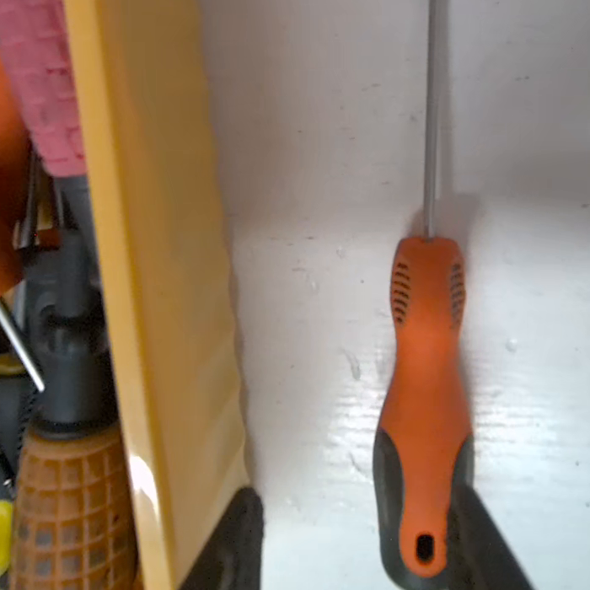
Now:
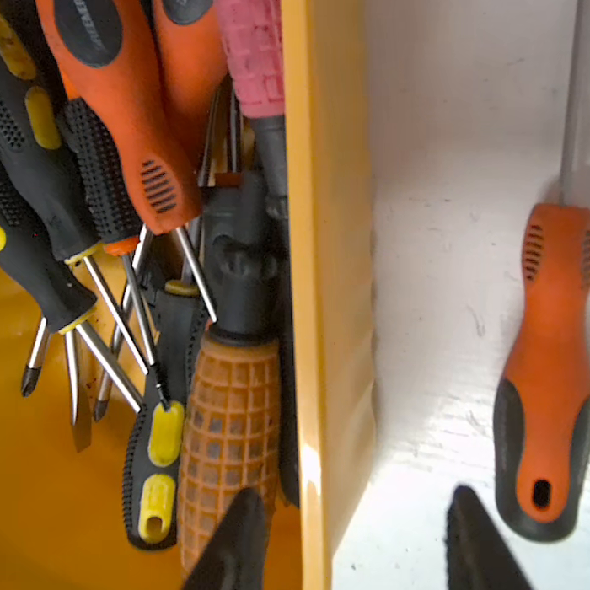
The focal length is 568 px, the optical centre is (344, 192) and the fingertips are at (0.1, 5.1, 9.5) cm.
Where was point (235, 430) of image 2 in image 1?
[69, 538]
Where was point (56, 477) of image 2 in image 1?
out of view
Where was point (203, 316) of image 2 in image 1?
[32, 401]
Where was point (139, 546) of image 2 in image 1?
out of view
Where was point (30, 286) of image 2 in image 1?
out of view
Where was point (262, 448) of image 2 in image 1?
[107, 551]
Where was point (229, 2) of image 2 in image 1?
[12, 40]
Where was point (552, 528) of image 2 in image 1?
[435, 581]
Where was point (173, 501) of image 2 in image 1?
out of view
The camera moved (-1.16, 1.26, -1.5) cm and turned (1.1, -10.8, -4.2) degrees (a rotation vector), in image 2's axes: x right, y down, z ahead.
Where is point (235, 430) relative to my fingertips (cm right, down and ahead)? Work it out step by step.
Same point in image 1: (69, 538)
Lens distortion: small
With the camera's turn undone = (69, 538) rotated by (-1.1, 10.8, 4.2) degrees = (166, 511)
Shift in y = 511 - 430 = 81 px
Pixels from centre = 511 - 192 = 319 px
Depth = (focal length * move down - pixels from centre * move ahead) / shift = (568 * 1.26 - 319 * (-1.5)) / 81 = (715.68 - (-478.5)) / 81 = 1194.18 / 81 = 14.7 cm
Right of the camera: about -2.8 cm
Down from the camera: about 5.7 cm
From the fingertips = (right, down, depth) - fingertips = (-2.8, 5.7, 14.7) - (0.1, 5.1, 9.5) = (-2.9, 0.6, 5.2) cm
Between the fingers? no
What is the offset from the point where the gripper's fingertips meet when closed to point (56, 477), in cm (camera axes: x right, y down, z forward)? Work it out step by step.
Same point in image 1: out of view, so can't triangulate
Depth by eye: about 20.9 cm
Right of the camera: about -10.7 cm
Down from the camera: about 9.8 cm
From the fingertips = (right, down, depth) - fingertips = (-10.7, 9.8, 20.9) - (0.1, 5.1, 9.5) = (-10.8, 4.7, 11.4) cm
Between the fingers? no
